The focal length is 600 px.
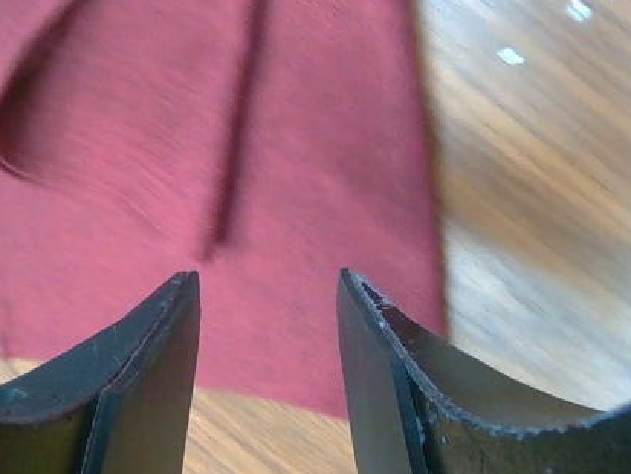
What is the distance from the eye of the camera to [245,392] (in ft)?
0.822

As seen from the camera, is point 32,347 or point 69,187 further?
point 32,347

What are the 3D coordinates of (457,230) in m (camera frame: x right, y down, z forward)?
(0.044, -0.002, 0.190)

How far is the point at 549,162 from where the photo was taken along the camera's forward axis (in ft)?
0.563

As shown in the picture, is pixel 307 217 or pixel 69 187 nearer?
pixel 307 217

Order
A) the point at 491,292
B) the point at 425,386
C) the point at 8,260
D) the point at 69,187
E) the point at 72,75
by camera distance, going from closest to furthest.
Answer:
the point at 425,386, the point at 491,292, the point at 72,75, the point at 69,187, the point at 8,260

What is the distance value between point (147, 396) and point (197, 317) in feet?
0.187

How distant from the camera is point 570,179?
0.171 m

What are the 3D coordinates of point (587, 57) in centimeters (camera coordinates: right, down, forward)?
(7.1, -4.7, 15.9)

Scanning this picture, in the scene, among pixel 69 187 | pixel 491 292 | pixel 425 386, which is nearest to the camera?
pixel 425 386

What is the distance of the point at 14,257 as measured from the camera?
0.294 metres

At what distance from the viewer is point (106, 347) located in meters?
0.094

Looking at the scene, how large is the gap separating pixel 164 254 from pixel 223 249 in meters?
0.031

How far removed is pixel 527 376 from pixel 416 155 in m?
0.078

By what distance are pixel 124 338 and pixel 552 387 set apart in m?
0.144

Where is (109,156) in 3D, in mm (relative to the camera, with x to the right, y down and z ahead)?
(-85, -33, 240)

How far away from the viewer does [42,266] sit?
0.286 metres

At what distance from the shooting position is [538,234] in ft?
0.588

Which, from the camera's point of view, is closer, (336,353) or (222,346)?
(336,353)

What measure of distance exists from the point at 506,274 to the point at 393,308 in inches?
3.20

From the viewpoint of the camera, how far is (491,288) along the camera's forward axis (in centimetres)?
19.1

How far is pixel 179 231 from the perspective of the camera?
235 mm

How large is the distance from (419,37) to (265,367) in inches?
5.44
